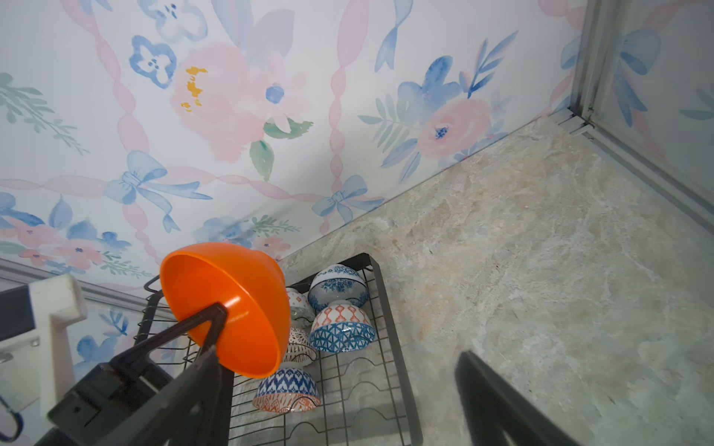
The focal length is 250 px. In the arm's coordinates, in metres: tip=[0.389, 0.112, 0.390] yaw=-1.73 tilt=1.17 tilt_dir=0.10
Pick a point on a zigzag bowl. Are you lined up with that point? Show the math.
Zigzag bowl: pixel (287, 389)
Spot straight below the gripper: (466, 402)
Offset right in the picture ≈ -0.246 m
Offset up in the picture ≈ 0.019 m
Picture right, in the arm's axes = (cos(yaw), sin(yaw)) = (cos(-1.73), sin(-1.73)) = (-0.159, -0.987)
Picture up, in the arm's axes = (-sin(yaw), cos(yaw)) = (0.987, -0.159)
Move = offset right × picture right + offset up × picture up = -0.246 × (-0.159, -0.987) + 0.019 × (0.987, -0.159) = (0.058, 0.240) m
New position = tip + move = (0.389, 0.112) + (0.058, 0.240) = (0.447, 0.352) m
Distance to move = √(0.058² + 0.240²) = 0.247 m
Lined up (within 0.02 m)? 0.247 ≥ 0.02, so no
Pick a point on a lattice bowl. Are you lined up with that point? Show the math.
Lattice bowl: pixel (299, 346)
Spot straight below the gripper: (466, 402)
Offset right in the picture ≈ -0.257 m
Offset up in the picture ≈ 0.086 m
Picture right, in the arm's axes = (cos(yaw), sin(yaw)) = (cos(-1.73), sin(-1.73)) = (-0.159, -0.987)
Picture up, in the arm's axes = (-sin(yaw), cos(yaw)) = (0.987, -0.159)
Move = offset right × picture right + offset up × picture up = -0.257 × (-0.159, -0.987) + 0.086 × (0.987, -0.159) = (0.126, 0.240) m
New position = tip + move = (0.389, 0.112) + (0.126, 0.240) = (0.515, 0.352) m
Distance to move = √(0.126² + 0.240²) = 0.271 m
Lined up (within 0.02 m)? 0.271 ≥ 0.02, so no
